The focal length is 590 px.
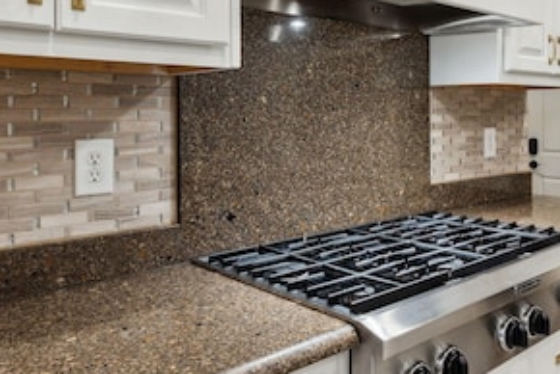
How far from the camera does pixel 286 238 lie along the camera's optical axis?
170cm

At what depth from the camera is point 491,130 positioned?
2.24 m

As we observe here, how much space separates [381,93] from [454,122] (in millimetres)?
396

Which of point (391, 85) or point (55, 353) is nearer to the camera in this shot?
point (55, 353)

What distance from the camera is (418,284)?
1.19 m

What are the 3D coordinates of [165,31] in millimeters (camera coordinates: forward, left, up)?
(1123, 203, 289)

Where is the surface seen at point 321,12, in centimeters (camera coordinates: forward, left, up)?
(168, -12, 51)

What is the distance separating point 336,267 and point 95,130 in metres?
0.61

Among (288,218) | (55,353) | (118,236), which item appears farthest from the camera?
(288,218)

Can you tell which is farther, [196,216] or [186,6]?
[196,216]

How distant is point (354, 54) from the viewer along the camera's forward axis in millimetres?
1804

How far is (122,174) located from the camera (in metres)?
1.43

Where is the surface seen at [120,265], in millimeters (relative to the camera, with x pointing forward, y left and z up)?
(1435, 337, -165)

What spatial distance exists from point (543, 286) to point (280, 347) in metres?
0.73

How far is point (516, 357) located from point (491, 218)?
0.63 meters

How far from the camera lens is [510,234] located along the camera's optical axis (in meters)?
1.60

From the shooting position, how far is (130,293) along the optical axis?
1.30 metres

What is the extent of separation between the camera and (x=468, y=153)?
2.17 m

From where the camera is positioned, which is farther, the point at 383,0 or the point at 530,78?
the point at 530,78

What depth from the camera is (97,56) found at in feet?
3.53

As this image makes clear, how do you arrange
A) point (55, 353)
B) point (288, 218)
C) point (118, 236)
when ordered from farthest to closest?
point (288, 218), point (118, 236), point (55, 353)

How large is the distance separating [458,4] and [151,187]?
0.88 metres

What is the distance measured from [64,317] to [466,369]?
746mm
